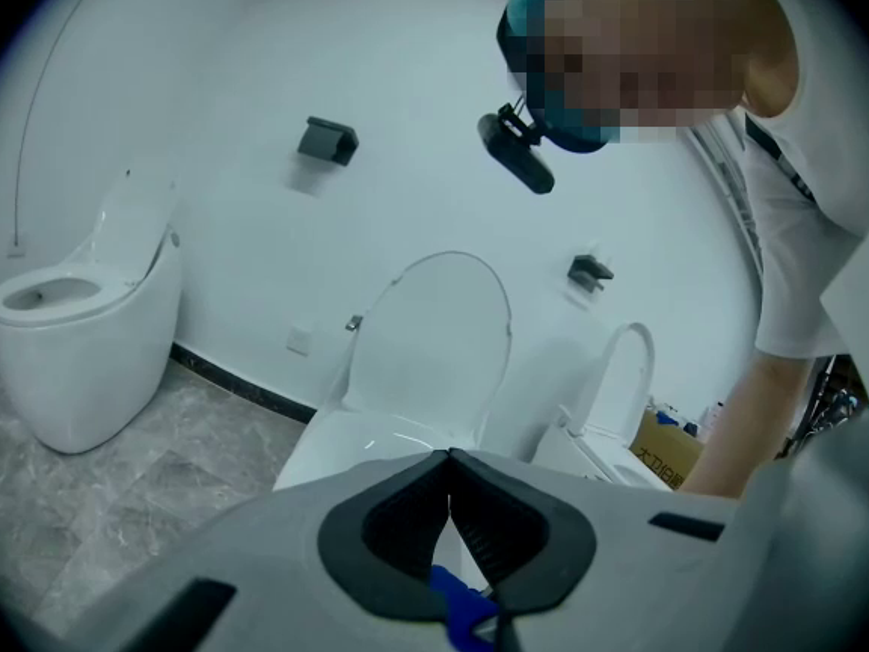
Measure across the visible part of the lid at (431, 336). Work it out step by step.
Physical span: about 34.6 cm
Edges: (363, 317), (507, 358)
Apparent span = sqrt((507 - 363)^2 + (358 - 317)^2) = 150 px
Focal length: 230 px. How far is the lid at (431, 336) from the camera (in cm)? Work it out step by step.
Depth = focal length * physical span / apparent span = 230 * 34.6 / 150 = 53.1 cm
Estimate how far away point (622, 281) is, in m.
0.931
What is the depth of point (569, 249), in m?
0.848
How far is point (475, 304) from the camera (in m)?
0.519
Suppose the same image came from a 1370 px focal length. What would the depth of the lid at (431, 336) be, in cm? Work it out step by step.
Depth = focal length * physical span / apparent span = 1370 * 34.6 / 150 = 316.0 cm
